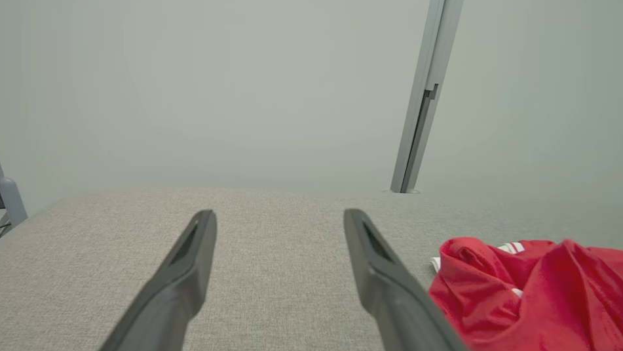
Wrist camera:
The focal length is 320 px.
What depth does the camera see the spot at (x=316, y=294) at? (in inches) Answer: about 11.1 in
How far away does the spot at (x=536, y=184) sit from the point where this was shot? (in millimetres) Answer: about 856 mm
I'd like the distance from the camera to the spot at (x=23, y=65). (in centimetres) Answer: about 61.5 cm
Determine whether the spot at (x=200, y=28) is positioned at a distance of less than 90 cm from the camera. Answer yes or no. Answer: yes
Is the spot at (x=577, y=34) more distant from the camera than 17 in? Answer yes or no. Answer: yes
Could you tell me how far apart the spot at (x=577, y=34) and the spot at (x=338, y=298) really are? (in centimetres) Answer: about 80.2 cm
